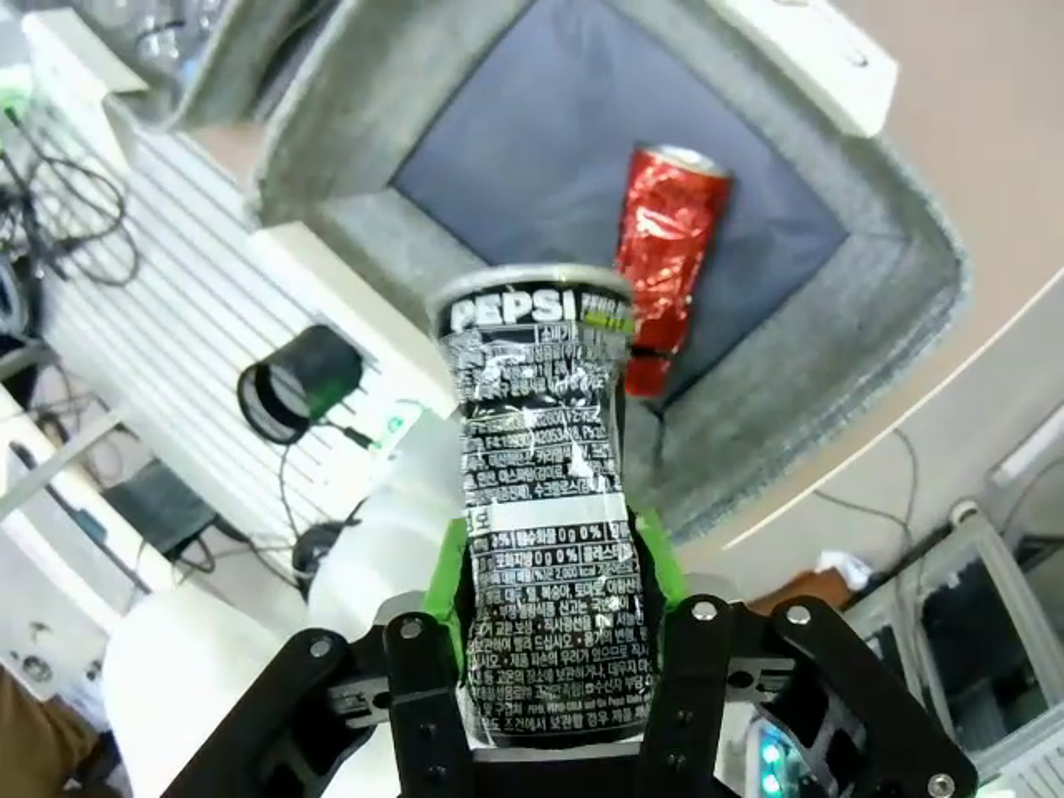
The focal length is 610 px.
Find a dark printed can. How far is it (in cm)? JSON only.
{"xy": [534, 336], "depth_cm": 13.5}
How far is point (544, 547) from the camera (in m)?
0.125
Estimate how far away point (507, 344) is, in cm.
13.5
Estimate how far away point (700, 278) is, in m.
0.331
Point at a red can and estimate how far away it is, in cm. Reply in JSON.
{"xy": [677, 190], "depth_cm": 28.8}
